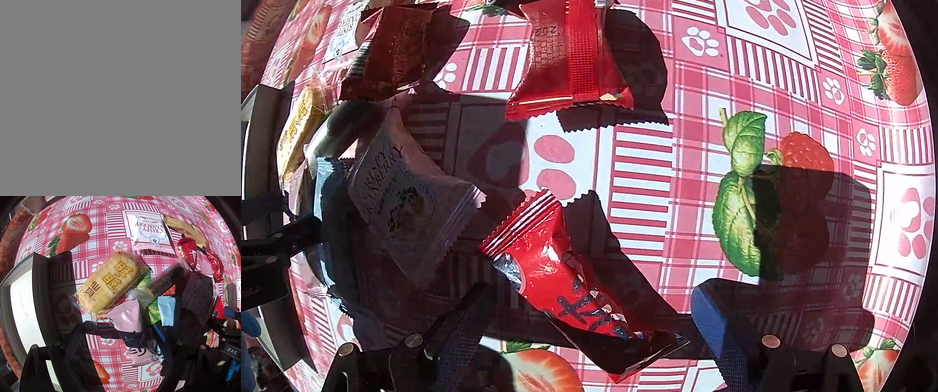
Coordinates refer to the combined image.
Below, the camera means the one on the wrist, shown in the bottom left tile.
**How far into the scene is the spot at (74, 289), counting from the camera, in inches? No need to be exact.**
4 inches.

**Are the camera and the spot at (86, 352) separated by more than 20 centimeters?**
No.

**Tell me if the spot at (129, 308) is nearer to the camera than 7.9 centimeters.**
No.

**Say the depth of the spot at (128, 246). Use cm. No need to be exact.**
11 centimeters or so.

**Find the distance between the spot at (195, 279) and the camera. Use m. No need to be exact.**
About 0.10 meters.

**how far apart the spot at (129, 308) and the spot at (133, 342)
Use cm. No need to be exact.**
Somewhere around 4 centimeters.

